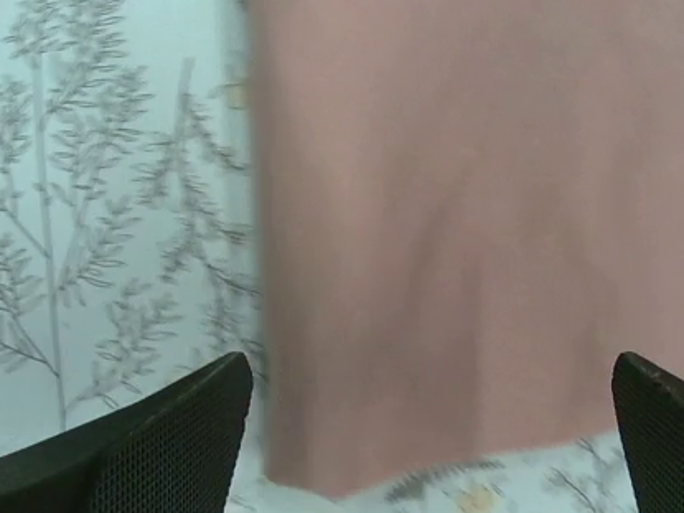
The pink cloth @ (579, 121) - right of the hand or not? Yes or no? Yes.
